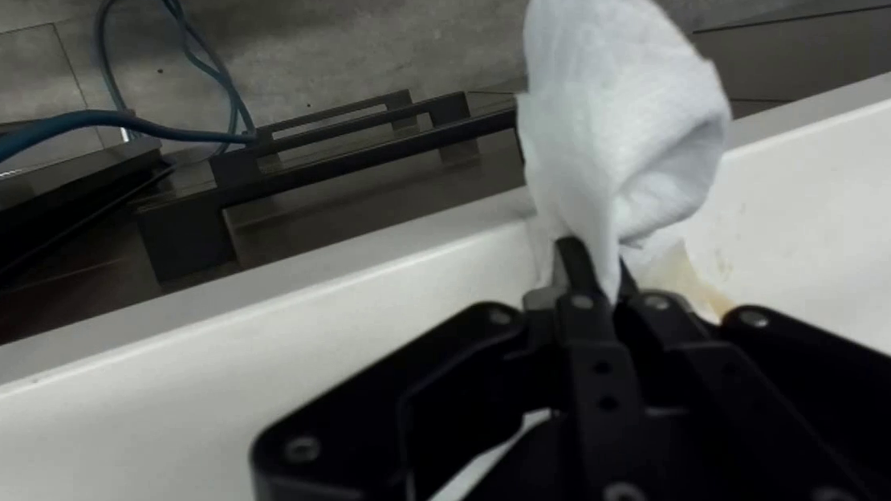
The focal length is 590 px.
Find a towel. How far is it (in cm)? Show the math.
Position in the image: (607, 87)
Endpoints: (517, 106), (727, 127)
Size in pixels = sqrt((727 - 517)^2 + (127 - 106)^2) = 211 px
True size: about 5.5 cm
Depth = focal length * true size / size in pixels = 590 * 5.5 / 211 = 15.4 cm
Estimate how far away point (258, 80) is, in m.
0.959
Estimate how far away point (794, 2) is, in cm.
119.7
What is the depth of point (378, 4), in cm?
98.1
